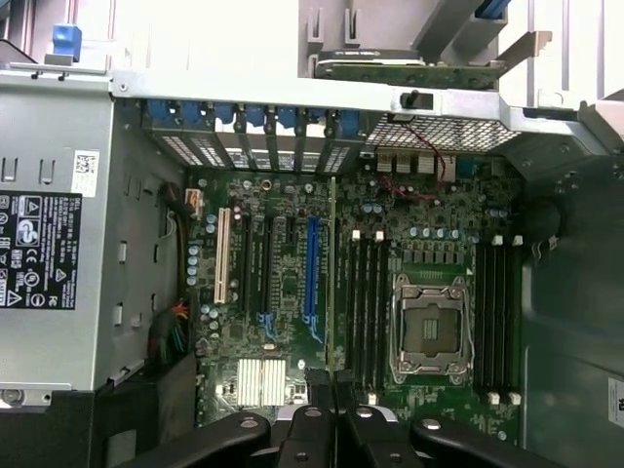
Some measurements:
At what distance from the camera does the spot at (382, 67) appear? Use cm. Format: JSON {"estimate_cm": 31.6}
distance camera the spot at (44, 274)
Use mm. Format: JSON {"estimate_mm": 207}
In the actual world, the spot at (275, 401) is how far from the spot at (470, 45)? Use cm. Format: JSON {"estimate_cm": 40.4}
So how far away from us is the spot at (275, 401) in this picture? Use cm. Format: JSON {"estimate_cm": 34.6}
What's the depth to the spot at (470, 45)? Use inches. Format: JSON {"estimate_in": 15.6}
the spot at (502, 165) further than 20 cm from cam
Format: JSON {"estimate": true}
